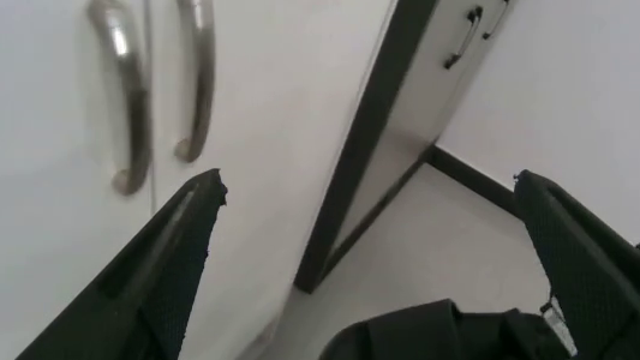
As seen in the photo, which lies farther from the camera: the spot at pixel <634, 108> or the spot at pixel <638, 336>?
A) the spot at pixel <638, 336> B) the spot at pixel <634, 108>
B
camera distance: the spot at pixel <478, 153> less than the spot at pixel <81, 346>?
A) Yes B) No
B
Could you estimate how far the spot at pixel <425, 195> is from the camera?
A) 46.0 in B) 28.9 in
A
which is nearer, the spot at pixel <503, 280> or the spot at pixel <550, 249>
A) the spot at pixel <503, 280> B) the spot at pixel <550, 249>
B
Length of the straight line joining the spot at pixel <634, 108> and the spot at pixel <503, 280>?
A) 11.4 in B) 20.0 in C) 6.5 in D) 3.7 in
B
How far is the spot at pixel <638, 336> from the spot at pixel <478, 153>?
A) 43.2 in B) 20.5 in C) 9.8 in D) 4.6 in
A
